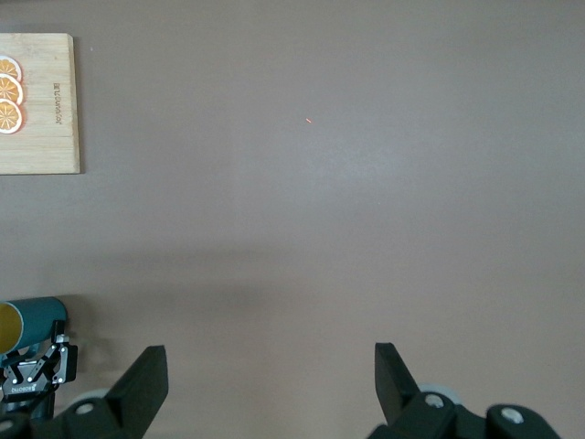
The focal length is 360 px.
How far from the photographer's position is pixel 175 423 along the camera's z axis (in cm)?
66.7

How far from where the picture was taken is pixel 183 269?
0.645 metres

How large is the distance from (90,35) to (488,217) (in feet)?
2.555

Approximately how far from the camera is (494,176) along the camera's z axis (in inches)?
25.07

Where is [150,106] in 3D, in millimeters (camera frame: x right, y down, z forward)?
(-256, -202, 623)

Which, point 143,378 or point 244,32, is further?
point 244,32

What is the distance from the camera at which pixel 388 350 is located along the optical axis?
13.6 cm

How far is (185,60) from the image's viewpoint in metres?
0.617

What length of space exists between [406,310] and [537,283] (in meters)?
0.251

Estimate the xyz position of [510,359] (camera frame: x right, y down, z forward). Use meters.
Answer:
(0.408, 0.263, 0.663)

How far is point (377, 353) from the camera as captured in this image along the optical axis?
143 mm

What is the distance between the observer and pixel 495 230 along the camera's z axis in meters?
0.644

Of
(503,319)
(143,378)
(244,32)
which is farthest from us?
(503,319)

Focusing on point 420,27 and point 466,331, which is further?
point 466,331

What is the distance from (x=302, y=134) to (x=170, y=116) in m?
0.235

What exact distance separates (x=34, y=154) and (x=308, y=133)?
0.481 meters

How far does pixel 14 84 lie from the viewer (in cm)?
59.9

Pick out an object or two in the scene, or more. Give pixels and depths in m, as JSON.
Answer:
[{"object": "cup", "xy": [32, 317], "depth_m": 0.573}]
